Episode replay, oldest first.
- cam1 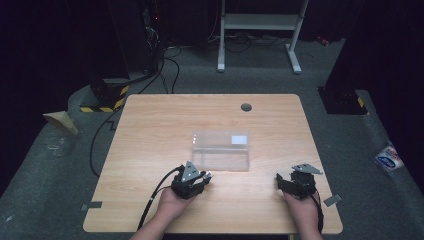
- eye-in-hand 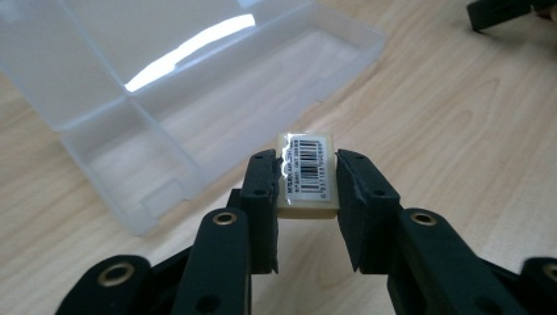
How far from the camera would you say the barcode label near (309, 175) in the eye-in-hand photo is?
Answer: 10.2 cm.
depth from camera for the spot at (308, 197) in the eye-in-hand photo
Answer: 9.6 cm.
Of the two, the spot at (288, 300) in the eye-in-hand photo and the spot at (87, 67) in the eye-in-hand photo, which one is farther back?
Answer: The spot at (87, 67) in the eye-in-hand photo.
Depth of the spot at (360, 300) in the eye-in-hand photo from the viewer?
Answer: 12.5 cm.
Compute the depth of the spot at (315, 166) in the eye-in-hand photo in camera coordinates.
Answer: 10.6 cm.
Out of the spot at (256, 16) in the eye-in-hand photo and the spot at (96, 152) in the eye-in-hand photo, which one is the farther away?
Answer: The spot at (256, 16) in the eye-in-hand photo.
